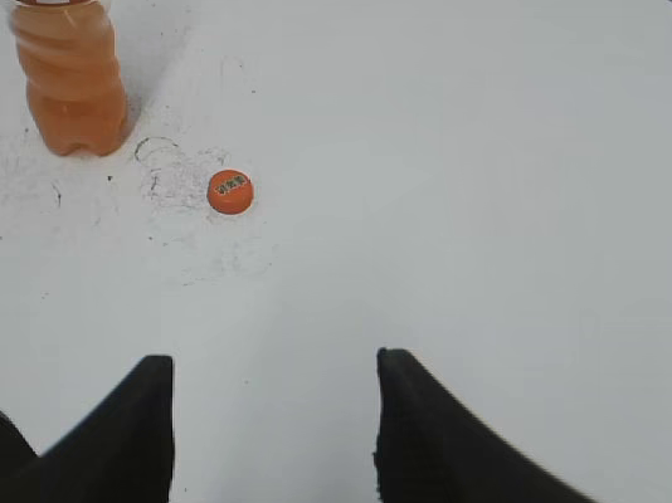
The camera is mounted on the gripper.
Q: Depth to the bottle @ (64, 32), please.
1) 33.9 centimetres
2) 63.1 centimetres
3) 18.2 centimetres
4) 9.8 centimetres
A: 1
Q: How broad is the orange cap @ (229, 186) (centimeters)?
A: 2.9 centimetres.
